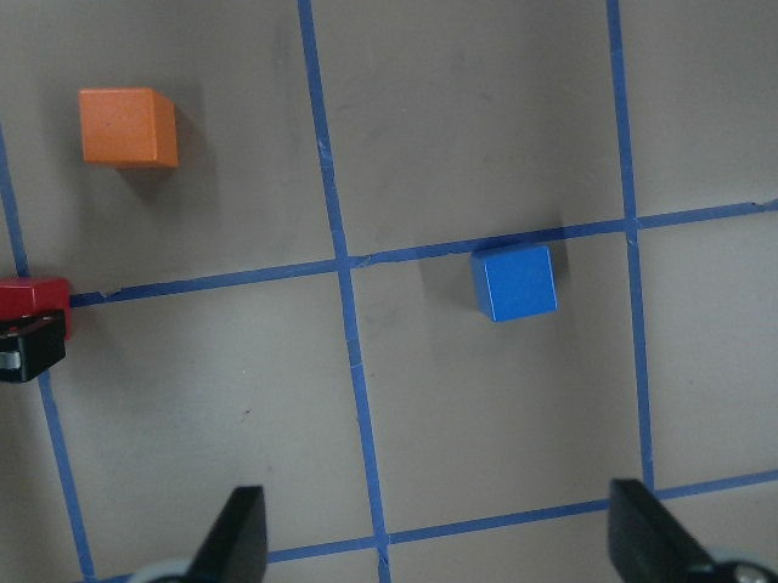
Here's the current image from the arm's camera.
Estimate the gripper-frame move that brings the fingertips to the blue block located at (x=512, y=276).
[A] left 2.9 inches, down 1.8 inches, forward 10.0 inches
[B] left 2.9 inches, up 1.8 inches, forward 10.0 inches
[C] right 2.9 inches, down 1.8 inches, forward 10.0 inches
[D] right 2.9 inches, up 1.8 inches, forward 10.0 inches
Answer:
D
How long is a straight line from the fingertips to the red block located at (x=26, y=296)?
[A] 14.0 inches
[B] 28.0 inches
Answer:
A
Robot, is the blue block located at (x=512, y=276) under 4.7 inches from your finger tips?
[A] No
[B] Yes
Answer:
A
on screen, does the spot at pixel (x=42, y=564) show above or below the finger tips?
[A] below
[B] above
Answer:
A
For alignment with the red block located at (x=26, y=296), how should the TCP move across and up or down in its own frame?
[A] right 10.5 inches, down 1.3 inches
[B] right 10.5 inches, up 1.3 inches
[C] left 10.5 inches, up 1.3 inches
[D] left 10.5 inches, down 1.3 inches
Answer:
C
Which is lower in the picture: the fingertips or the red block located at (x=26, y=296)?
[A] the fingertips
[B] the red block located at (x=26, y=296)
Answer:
A
